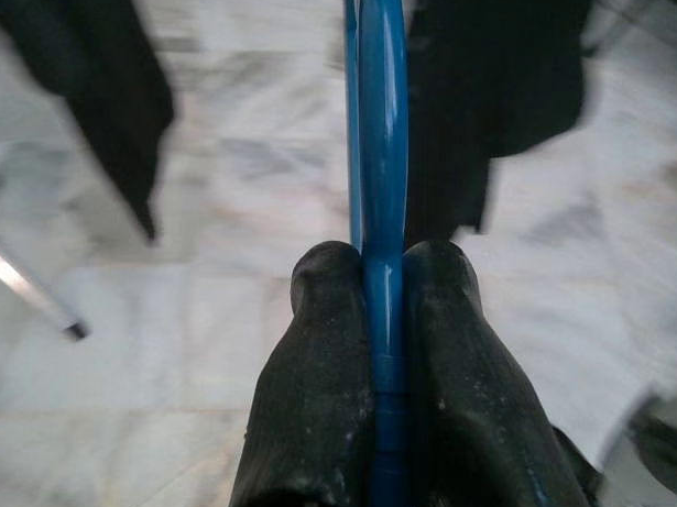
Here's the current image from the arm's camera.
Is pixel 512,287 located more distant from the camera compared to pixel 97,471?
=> yes
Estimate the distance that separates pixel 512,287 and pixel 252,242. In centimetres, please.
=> 52.4 cm
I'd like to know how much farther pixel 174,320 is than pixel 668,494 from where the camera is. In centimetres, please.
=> 52.6 cm
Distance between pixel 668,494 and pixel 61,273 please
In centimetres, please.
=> 95.5 cm
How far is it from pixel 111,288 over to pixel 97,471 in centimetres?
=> 31.9 cm
